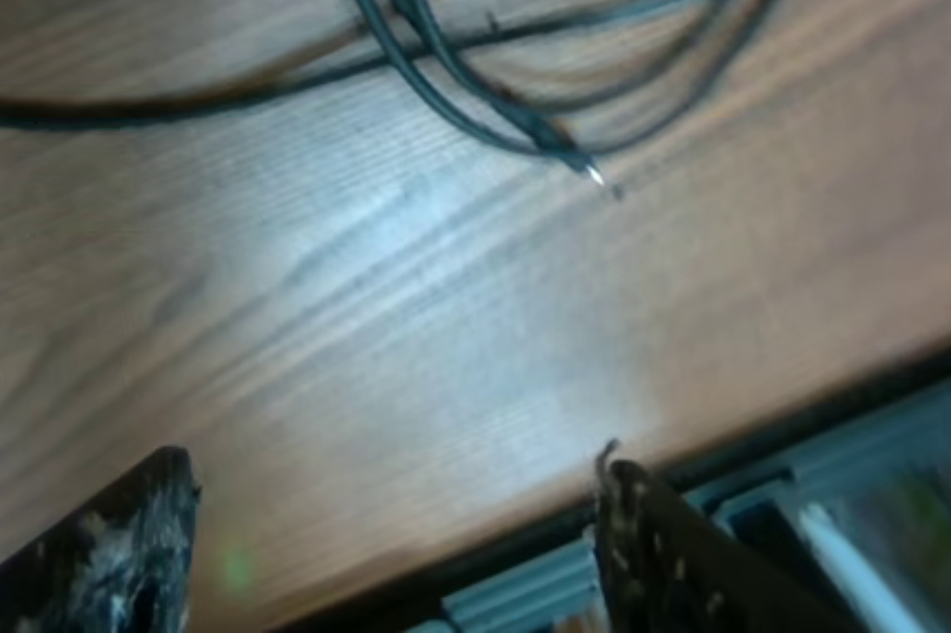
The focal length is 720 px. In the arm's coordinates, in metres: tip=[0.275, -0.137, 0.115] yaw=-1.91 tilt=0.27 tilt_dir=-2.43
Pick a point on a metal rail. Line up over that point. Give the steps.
Metal rail: at (938, 445)
Going straight down, the gripper lands at: (299, 111)
Gap right in the picture ≈ 0.304 m
Gap up in the picture ≈ -0.203 m
Picture right, in the arm's axes = (cos(yaw), sin(yaw)) = (cos(-1.91), sin(-1.91)) = (-0.333, -0.943)
Picture up, in the arm's axes = (-sin(yaw), cos(yaw)) = (0.943, -0.333)
Move = gap right · picture right + gap up · picture up = 0.304 · (-0.333, -0.943) + (-0.203) · (0.943, -0.333) = (-0.293, -0.219) m
New position = tip + move = (0.275, -0.137) + (-0.293, -0.219) = (-0.018, -0.356) m
Length of the move = √((-0.293)² + (-0.219)²) = 0.366 m
Lined up before moving (within 0.02 m)? 0.366 ≥ 0.02, so no
